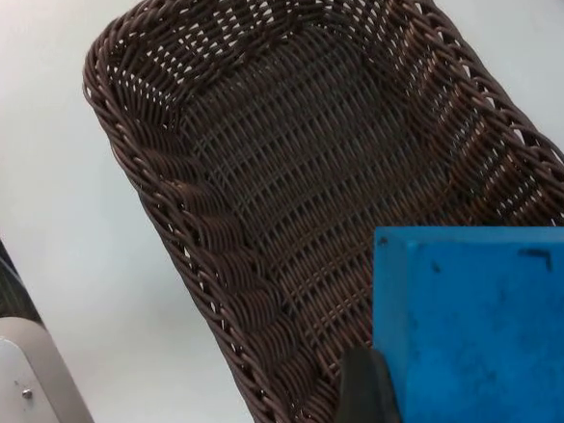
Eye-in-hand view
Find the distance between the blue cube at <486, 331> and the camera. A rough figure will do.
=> 93 mm
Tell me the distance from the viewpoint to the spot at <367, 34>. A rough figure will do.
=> 372 mm
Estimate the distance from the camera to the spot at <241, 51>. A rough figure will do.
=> 384 mm
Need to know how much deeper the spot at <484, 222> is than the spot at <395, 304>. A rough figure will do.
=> 234 mm
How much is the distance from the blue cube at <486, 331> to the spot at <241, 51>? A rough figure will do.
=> 321 mm
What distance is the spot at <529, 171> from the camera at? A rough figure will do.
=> 298 mm
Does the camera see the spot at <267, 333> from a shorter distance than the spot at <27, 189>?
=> yes
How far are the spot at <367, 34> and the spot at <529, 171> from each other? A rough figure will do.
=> 137 mm
